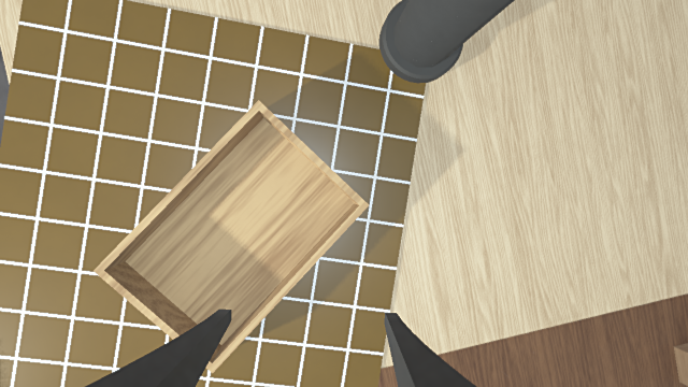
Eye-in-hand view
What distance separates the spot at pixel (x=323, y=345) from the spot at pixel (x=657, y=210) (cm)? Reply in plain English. The segment joining the spot at pixel (x=323, y=345) and the spot at pixel (x=657, y=210) has a length of 43.0 centimetres.
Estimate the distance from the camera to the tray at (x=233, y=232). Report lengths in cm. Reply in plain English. The depth of the tray at (x=233, y=232) is 42.8 centimetres.
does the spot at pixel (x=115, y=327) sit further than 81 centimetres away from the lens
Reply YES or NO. NO
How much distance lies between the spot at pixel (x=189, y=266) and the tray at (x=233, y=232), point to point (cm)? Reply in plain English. The straight-line distance between the spot at pixel (x=189, y=266) and the tray at (x=233, y=232) is 5.8 centimetres.
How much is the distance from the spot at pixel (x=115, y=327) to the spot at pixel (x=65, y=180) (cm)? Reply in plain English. From the spot at pixel (x=115, y=327) to the spot at pixel (x=65, y=180) it is 16.3 centimetres.
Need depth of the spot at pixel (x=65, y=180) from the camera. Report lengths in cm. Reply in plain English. The scene depth at the spot at pixel (x=65, y=180) is 41.3 centimetres.
